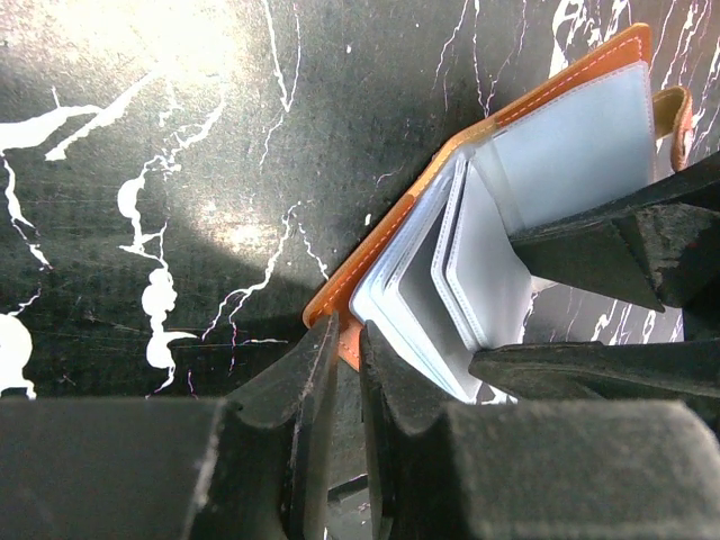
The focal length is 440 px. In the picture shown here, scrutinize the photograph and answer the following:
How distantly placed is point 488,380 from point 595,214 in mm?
77

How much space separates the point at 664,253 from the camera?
165mm

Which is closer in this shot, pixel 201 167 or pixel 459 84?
pixel 201 167

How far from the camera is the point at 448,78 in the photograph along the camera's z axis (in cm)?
15.4

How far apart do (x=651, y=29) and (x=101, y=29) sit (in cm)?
26.7

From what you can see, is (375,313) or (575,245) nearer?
(375,313)

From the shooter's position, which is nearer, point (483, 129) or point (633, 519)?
point (633, 519)

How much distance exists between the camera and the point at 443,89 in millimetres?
154

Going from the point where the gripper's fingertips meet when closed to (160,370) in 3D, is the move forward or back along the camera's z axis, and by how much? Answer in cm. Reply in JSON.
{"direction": "back", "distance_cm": 2.8}

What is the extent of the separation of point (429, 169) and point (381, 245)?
3.4 cm

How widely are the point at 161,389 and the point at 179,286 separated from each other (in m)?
0.03

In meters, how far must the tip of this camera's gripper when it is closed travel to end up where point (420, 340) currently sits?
0.03

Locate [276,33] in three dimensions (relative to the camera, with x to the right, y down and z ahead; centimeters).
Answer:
(-2.0, -6.2, 11.3)

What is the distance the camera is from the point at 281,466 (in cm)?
5.2

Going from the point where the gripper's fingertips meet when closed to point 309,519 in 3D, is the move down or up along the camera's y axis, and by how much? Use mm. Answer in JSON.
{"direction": "down", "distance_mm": 28}

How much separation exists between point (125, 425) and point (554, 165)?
0.566 ft

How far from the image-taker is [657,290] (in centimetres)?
17.8

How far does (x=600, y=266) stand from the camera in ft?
0.59

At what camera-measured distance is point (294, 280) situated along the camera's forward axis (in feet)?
0.46

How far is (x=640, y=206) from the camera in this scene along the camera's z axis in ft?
0.51

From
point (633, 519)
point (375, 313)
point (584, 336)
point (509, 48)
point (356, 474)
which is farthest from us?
point (584, 336)

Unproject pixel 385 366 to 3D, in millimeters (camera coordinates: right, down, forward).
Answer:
(8, 21, 101)

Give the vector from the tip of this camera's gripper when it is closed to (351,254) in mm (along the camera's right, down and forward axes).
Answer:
(2, -25, 1)

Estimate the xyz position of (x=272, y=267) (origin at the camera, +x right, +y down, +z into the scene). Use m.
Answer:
(-0.024, -0.002, 0.133)

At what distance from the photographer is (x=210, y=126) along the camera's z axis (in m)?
0.11

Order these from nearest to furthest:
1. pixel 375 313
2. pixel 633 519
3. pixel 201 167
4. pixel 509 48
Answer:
pixel 633 519 → pixel 201 167 → pixel 375 313 → pixel 509 48

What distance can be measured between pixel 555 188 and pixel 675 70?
172 mm
